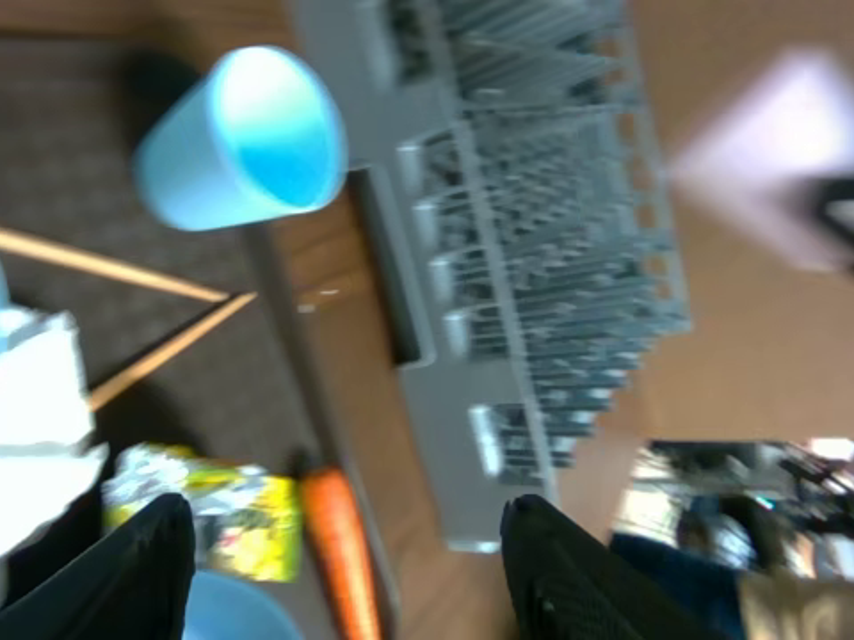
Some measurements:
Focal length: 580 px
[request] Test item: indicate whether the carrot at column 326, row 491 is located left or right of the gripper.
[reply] Left.
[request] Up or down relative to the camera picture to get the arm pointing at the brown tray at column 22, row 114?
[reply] Up.
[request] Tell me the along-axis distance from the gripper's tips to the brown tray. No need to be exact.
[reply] 21 centimetres.
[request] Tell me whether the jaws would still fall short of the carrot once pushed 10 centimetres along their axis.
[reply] Yes.
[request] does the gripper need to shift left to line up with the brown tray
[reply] Yes.
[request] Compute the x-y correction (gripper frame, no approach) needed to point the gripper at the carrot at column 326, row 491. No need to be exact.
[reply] 2 centimetres to the left; 17 centimetres down.
